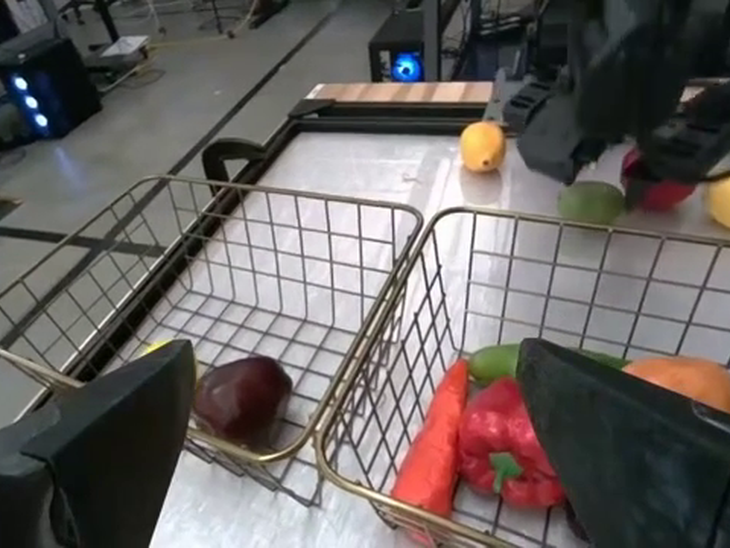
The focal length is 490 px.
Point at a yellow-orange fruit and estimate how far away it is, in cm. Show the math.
Position in the image: (479, 148)
Endpoints: (482, 121), (482, 172)
Size in the image = 172 − 121 = 51 px
True size ≈ 6.3 cm
Depth = focal length × true size ÷ size in the image = 490 × 6.3 ÷ 51 = 60.5 cm
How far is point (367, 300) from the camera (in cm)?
49.0
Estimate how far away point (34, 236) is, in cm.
243.1
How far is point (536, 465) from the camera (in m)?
0.288
